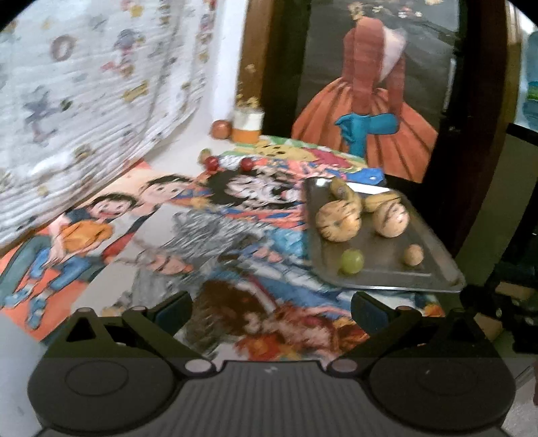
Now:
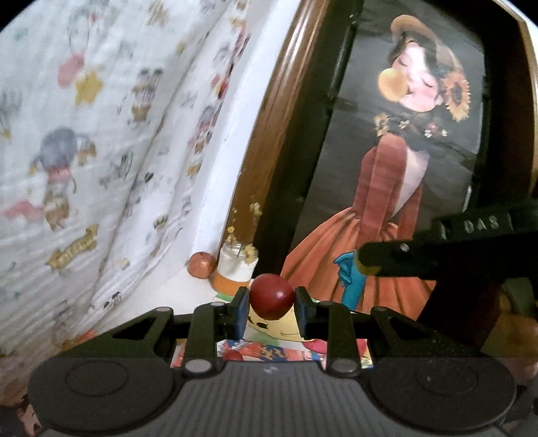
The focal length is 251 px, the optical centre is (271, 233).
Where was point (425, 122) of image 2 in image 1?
[399, 6]
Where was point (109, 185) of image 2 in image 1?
[153, 58]
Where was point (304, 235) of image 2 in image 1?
[305, 104]
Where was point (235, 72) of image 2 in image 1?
out of view
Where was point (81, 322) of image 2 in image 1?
[137, 148]
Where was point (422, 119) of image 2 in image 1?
[395, 4]
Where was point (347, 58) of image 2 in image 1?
out of view
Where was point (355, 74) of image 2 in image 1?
out of view
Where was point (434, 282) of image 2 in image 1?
[432, 142]
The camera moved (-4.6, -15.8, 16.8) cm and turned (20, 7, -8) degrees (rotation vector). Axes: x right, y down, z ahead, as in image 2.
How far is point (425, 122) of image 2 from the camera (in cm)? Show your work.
In image 1: (399, 6)
Lens distortion: too large to triangulate
Depth ≈ 69.6 cm
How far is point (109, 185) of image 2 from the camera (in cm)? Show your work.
In image 1: (153, 58)
Lens distortion: too large to triangulate
Depth ≈ 21.2 cm
